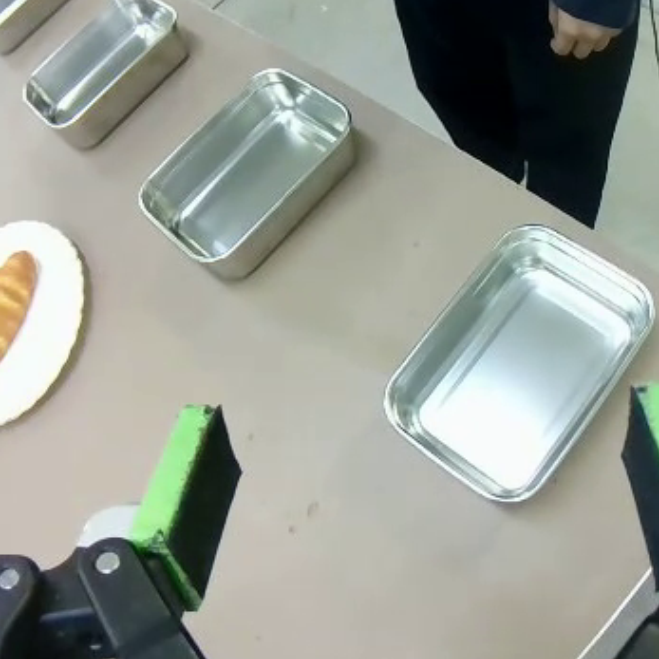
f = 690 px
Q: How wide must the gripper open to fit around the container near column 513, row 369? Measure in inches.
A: Approximately 5.1 inches.
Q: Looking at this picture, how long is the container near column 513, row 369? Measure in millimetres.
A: Approximately 185 millimetres.
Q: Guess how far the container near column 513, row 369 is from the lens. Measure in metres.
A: Approximately 0.504 metres.
